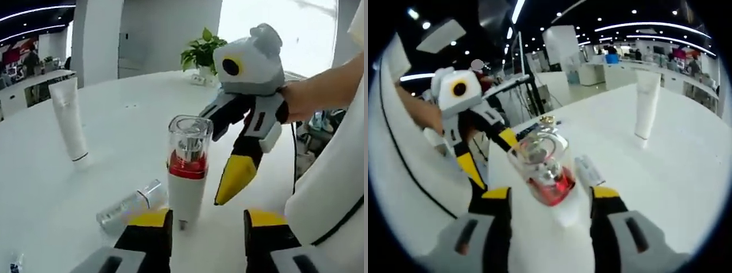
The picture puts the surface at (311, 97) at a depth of 17.0 centimetres.
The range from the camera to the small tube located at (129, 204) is 22.5 centimetres.
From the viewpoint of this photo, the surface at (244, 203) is 25.9 centimetres away.
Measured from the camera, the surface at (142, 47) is 291.2 centimetres away.
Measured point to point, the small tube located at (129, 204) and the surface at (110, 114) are 43.3 centimetres apart.
